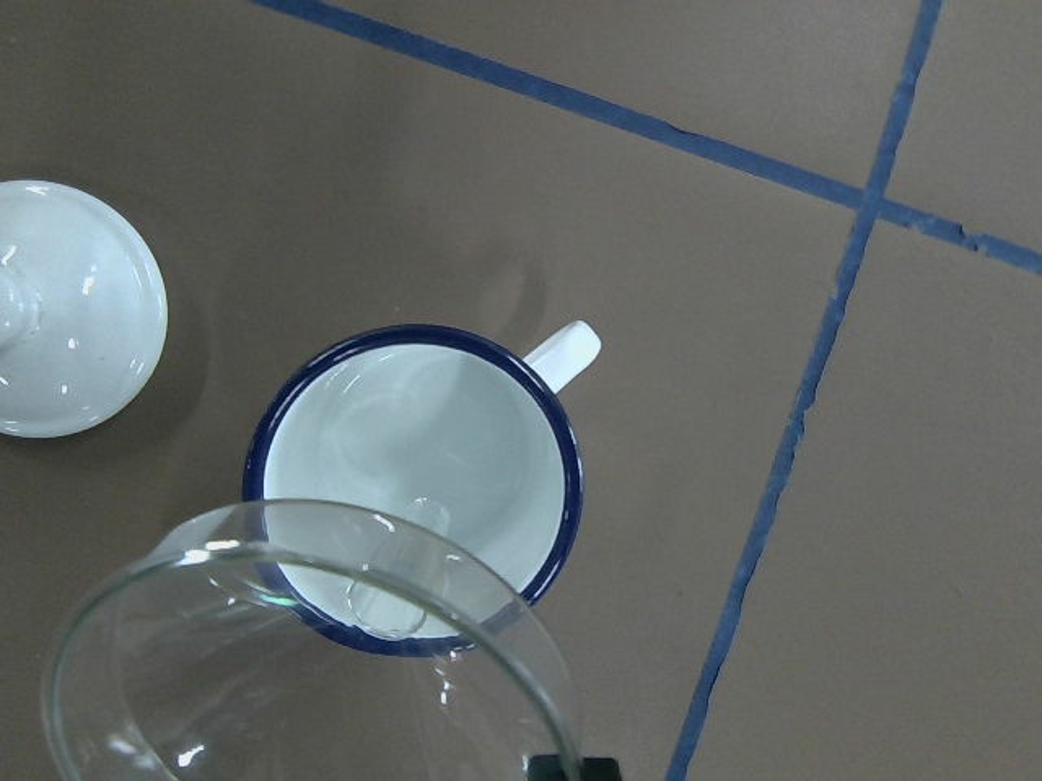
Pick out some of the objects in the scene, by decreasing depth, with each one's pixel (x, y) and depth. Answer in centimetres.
- white enamel mug: [451, 433]; 33.9 cm
- white lid: [83, 313]; 32.1 cm

